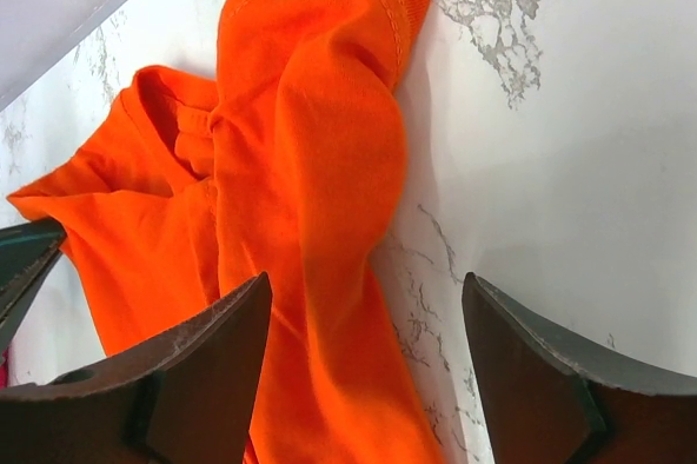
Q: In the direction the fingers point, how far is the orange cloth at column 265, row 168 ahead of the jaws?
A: The orange cloth at column 265, row 168: 1.9 inches.
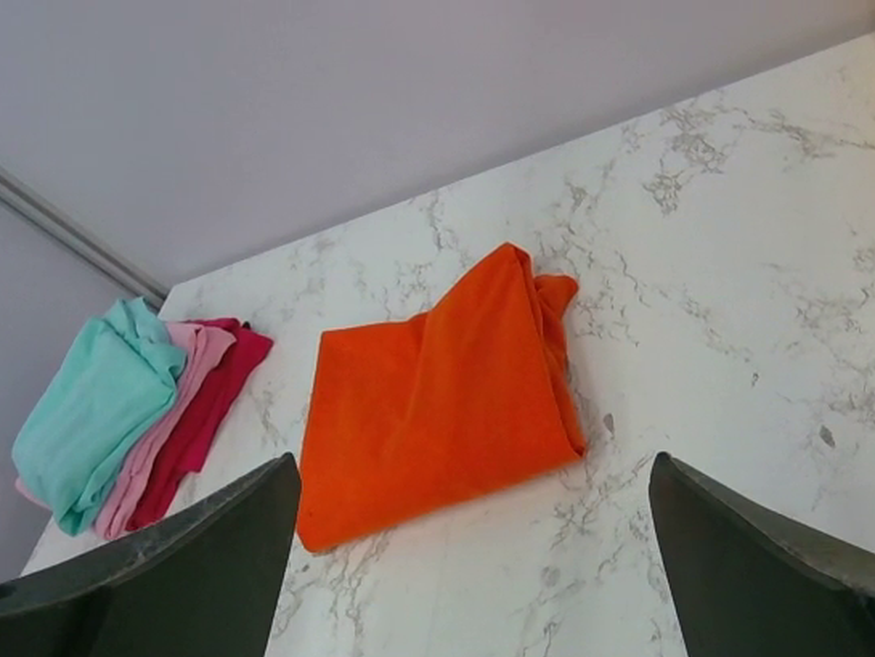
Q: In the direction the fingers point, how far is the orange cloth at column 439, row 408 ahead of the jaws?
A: The orange cloth at column 439, row 408: 7.3 inches.
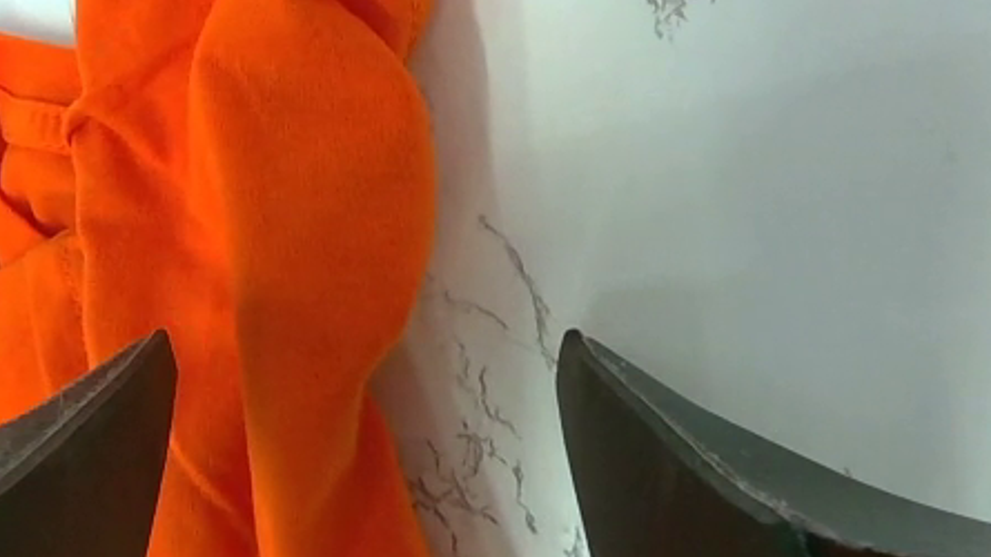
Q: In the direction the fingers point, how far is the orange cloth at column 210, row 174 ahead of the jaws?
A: The orange cloth at column 210, row 174: 1.1 inches.
